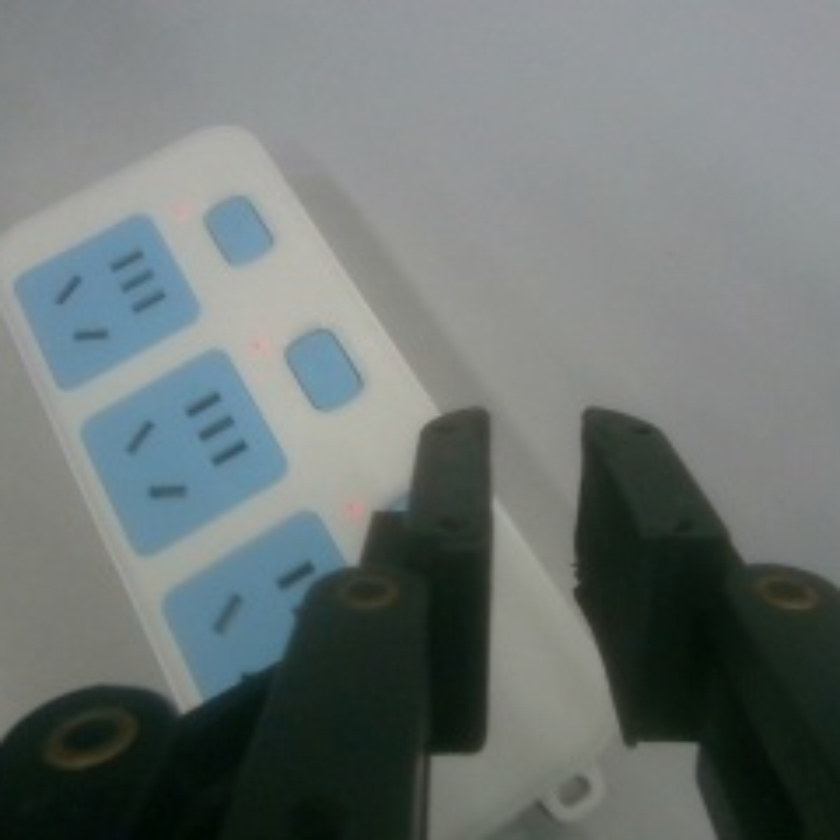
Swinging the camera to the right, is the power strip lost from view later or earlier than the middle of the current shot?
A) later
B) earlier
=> B)
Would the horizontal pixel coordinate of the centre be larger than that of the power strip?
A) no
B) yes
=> B)
